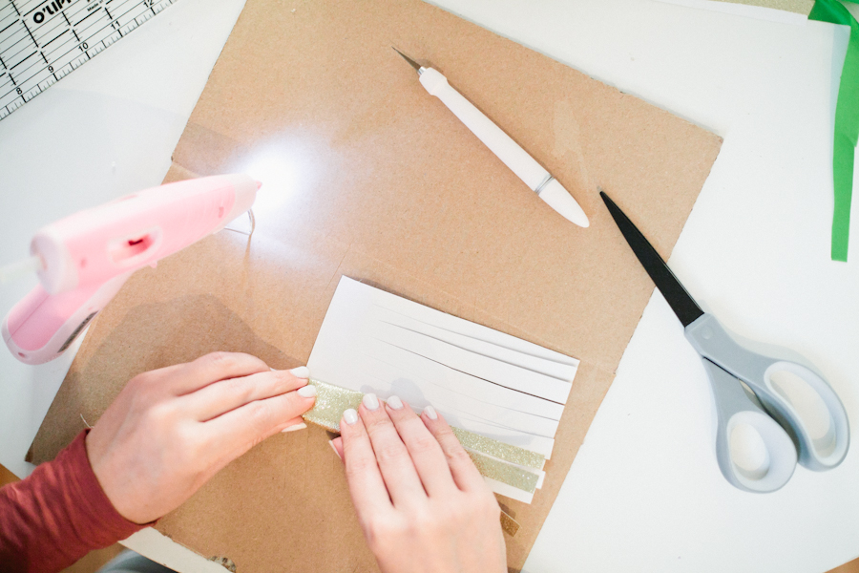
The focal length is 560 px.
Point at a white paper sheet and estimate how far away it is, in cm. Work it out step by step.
Pixel: (443, 367)
Edges: (323, 323), (561, 411)
Size in the image = √((561 − 323)² + (411 − 323)²) = 254 px
Actual size ≈ 16.2 cm
Depth = focal length × actual size / size in the image = 560 × 16.2 / 254 = 35.7 cm
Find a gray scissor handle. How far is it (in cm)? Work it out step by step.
Pixel: (775, 395)
Edges: (695, 321), (846, 453)
Size in the image = √((846 − 695)² + (453 − 321)²) = 201 px
Actual size ≈ 12.3 cm
Depth = focal length × actual size / size in the image = 560 × 12.3 / 201 = 34.3 cm
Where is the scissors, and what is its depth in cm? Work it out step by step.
Pixel: (757, 411)
Edges: (599, 193), (817, 471)
Size in the image = √((817 − 599)² + (471 − 193)²) = 353 px
Actual size ≈ 22.0 cm
Depth = focal length × actual size / size in the image = 560 × 22.0 / 353 = 34.9 cm
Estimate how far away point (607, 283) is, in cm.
35.9
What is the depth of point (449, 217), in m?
0.363
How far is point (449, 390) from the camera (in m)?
0.356
